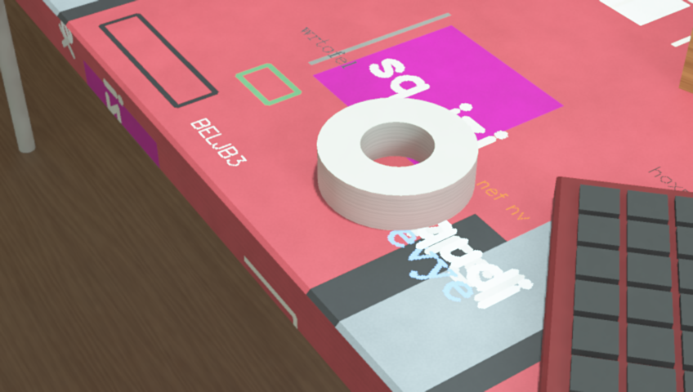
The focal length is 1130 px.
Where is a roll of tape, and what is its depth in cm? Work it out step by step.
Location: (391, 187)
Opposite edges: (317, 164), (476, 164)
Apparent size = 476 − 317 = 159 px
True size ≈ 6.6 cm
Distance from the camera = focal length × true size ÷ apparent size = 1130 × 6.6 ÷ 159 = 46.9 cm
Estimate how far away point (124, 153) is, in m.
1.978
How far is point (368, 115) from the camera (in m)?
0.494
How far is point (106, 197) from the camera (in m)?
1.885
